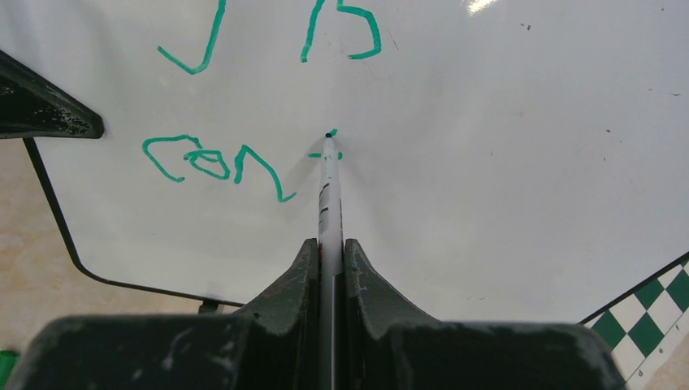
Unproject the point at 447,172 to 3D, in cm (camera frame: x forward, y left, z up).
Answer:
(19.7, -5.7, 1.4)

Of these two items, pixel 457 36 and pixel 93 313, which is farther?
pixel 93 313

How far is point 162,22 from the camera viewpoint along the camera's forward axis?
0.15 metres

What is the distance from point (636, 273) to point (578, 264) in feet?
0.16

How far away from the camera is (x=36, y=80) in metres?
0.16

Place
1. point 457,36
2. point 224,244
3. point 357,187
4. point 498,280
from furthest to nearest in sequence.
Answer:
point 498,280 → point 224,244 → point 357,187 → point 457,36

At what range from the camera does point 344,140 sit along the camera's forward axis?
18.4cm

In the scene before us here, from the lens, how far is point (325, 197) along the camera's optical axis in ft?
0.51

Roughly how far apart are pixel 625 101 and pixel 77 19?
25.0 centimetres

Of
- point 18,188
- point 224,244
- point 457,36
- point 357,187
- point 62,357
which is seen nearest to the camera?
point 62,357

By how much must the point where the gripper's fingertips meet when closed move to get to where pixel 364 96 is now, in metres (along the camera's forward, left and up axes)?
(0.018, -0.013, 0.068)

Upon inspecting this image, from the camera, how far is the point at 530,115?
0.564ft

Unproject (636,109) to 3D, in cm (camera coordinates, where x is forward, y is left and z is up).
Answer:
(16.8, -14.1, 4.3)

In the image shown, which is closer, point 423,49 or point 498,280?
point 423,49

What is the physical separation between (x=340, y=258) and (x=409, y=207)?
113mm

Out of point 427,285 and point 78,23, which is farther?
point 427,285

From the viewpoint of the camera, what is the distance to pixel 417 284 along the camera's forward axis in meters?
0.27

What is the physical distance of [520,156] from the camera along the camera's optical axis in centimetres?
18.8

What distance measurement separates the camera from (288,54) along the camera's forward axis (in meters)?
0.15

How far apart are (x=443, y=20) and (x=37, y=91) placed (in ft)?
0.61

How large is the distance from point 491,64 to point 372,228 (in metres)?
0.12

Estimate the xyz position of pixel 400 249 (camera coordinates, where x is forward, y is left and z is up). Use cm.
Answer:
(24.4, -3.9, -3.6)

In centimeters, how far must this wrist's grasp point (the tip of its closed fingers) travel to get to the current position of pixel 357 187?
6.4

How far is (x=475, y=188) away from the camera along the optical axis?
20.4cm

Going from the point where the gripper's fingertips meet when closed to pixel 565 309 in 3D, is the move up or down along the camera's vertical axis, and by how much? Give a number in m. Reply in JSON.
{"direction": "down", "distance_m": 0.074}

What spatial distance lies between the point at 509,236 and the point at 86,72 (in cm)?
25.5

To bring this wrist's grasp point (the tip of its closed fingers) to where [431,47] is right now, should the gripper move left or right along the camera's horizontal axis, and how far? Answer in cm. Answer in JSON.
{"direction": "right", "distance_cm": 4.1}
